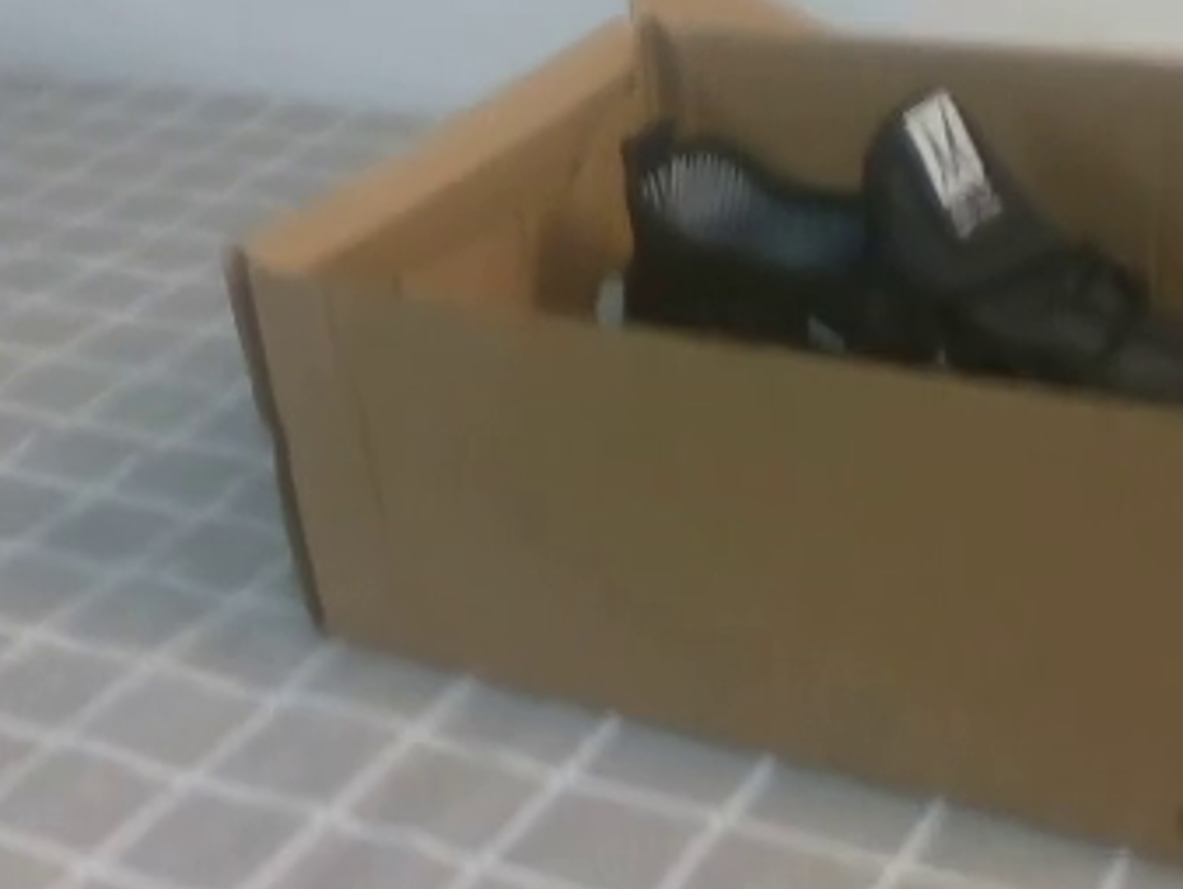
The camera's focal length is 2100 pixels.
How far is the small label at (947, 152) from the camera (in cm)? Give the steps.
Real size ≈ 3.9 cm
Opposite edges: (923, 104), (983, 223)
Size in the image = sqrt((983 - 923)^2 + (223 - 104)^2) = 133 px
Depth = focal length * real size / size in the image = 2100 * 3.9 / 133 = 61.6 cm
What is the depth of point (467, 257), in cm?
64.9
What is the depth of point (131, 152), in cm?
103.1
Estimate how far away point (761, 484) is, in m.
0.500
